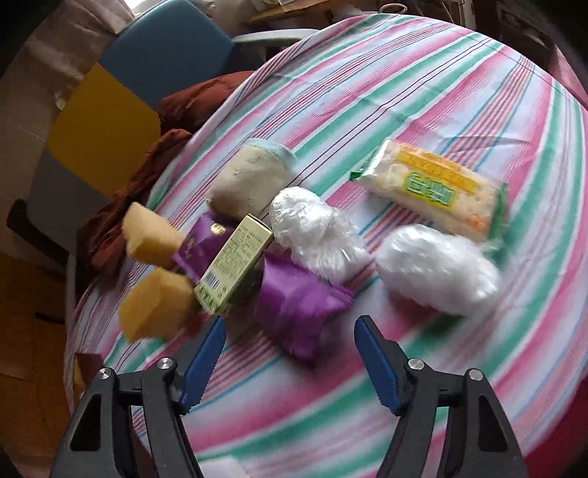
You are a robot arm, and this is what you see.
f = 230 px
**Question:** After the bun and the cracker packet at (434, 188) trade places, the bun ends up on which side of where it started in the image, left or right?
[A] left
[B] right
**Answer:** [B]

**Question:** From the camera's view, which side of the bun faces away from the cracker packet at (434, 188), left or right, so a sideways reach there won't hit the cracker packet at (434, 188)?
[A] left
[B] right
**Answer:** [A]

